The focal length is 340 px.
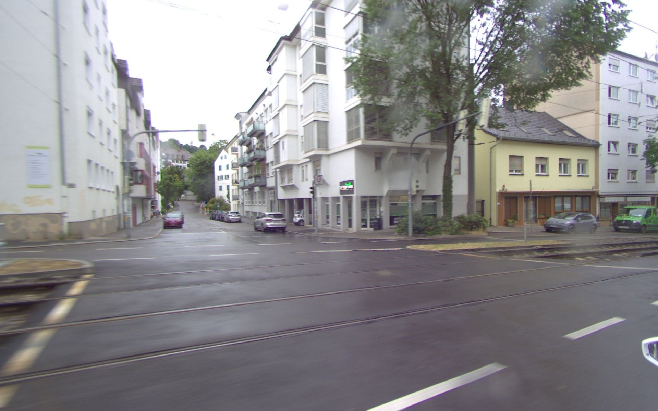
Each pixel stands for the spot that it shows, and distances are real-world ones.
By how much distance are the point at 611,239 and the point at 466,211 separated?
7.86 meters

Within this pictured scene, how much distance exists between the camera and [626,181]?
35.8 metres

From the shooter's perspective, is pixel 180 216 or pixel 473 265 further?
pixel 180 216

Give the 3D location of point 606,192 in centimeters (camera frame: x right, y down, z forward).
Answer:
(2814, -152, 3451)

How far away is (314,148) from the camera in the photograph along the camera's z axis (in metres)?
25.2

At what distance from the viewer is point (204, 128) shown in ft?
64.2

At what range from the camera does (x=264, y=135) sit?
43.0 m

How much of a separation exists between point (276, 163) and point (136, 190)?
15.0 meters

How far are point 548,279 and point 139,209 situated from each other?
160ft

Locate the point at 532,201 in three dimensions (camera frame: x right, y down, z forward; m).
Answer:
(18.07, -0.51, 30.29)

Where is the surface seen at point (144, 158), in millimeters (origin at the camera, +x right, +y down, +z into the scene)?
(-22766, -5739, 41026)

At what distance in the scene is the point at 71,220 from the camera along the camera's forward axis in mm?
15885

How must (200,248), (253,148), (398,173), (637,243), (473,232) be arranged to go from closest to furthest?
(200,248), (637,243), (473,232), (398,173), (253,148)

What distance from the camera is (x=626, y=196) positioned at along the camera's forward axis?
36.1 metres

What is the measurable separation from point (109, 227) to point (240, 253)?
730 inches

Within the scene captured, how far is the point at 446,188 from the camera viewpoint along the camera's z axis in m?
20.9

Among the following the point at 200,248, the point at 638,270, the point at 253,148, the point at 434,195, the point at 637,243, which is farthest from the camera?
the point at 253,148

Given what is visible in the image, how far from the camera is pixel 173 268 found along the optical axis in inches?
312

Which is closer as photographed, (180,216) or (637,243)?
(637,243)

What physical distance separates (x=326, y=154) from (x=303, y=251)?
15.9 m

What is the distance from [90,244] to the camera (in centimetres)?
1351

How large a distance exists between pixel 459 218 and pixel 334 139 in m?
10.0

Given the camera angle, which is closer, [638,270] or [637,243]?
[638,270]
